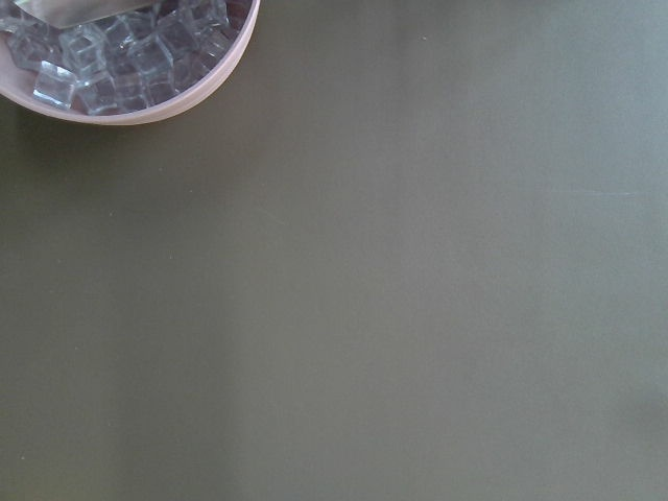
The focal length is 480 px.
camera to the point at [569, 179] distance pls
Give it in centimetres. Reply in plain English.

The depth is 39.8 centimeters.

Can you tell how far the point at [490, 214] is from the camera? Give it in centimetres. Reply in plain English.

It's 39.5 centimeters away.

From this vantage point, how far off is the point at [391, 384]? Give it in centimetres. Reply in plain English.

About 39.0 centimeters.

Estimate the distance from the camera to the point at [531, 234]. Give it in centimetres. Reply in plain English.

Roughly 39.6 centimeters.

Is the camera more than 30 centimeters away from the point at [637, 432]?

Yes.

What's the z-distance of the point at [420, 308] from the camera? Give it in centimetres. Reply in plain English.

39.2 centimeters or so.

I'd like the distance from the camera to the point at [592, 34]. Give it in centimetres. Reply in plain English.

Close to 40.0 centimeters.

